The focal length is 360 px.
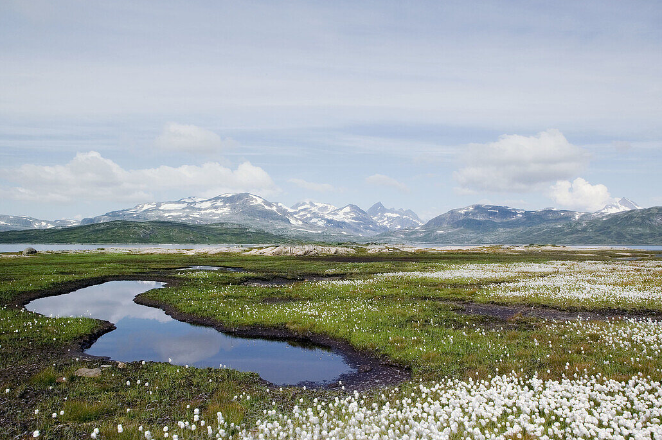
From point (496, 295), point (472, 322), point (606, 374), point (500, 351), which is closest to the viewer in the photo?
point (606, 374)

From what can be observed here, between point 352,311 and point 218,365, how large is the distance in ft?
35.5

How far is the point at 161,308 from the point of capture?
29952 millimetres

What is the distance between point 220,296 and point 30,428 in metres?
22.9

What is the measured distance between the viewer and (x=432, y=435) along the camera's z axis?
7954 mm

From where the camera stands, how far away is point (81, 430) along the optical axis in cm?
933

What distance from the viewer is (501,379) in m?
12.1

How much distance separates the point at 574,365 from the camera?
13.0m

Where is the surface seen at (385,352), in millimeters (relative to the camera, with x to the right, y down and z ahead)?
(2592, 6407, 17352)

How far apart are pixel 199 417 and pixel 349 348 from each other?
9.95 m

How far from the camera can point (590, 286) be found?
32844mm

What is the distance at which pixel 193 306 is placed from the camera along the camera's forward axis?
2844cm

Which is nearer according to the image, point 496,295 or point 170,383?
point 170,383

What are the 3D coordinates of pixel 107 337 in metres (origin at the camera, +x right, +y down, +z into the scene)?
(-13.35, 7.06, 21.42)

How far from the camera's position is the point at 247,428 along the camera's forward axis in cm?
976

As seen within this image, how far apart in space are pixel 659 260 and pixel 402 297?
81.1 m

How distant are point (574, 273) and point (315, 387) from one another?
46.5 meters

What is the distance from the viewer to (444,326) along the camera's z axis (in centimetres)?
2102

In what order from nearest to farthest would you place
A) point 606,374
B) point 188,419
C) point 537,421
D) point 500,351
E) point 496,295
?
point 537,421, point 188,419, point 606,374, point 500,351, point 496,295

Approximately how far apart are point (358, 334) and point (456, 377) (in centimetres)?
736

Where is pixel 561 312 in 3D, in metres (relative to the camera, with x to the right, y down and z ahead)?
(15.95, 6.47, 25.34)

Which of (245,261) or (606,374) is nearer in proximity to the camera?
(606,374)

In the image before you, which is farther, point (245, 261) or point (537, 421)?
point (245, 261)
